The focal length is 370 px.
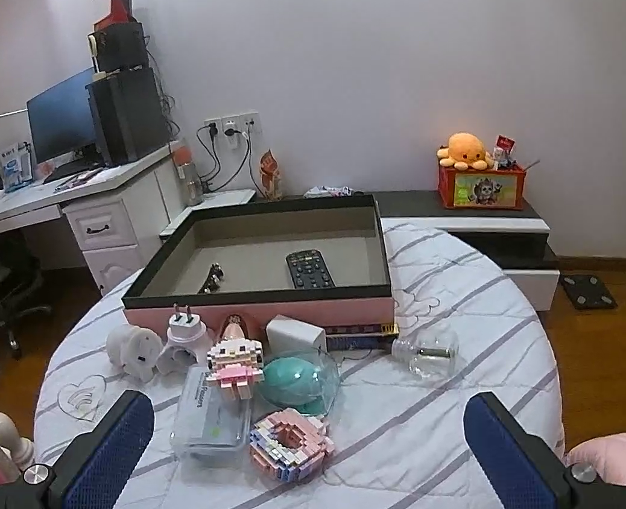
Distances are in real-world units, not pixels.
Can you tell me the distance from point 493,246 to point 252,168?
41.13 inches

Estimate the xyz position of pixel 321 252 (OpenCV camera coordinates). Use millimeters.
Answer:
(11, -2, 502)

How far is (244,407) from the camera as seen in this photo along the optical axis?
260mm

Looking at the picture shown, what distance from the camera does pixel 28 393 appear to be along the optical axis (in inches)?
48.28

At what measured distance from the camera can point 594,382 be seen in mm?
979

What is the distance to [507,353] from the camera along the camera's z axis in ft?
0.991

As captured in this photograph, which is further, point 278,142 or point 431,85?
point 278,142

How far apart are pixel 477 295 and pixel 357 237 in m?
0.200

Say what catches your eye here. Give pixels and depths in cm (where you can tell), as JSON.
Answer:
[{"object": "clear dome", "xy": [297, 378]}, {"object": "white elephant toy", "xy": [135, 350], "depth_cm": 31.9}, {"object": "glass bottle", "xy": [424, 353]}, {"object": "pink box", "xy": [253, 313], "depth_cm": 34.8}, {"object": "block donut", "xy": [292, 443], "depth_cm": 23.5}, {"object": "white plug adapter", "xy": [183, 339], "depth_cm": 31.9}]

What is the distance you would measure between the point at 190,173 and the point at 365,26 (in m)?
0.951

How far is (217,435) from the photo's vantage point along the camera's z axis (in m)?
0.235

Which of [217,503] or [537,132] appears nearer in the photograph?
[217,503]

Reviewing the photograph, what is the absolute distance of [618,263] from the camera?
149.4 cm

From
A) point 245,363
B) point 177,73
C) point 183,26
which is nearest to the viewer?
point 245,363

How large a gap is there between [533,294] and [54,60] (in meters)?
2.489

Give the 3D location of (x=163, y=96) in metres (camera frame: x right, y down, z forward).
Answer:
(-0.664, -0.726, 1.482)

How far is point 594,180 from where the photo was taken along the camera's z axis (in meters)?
1.359

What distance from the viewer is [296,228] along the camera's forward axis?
21.88 inches
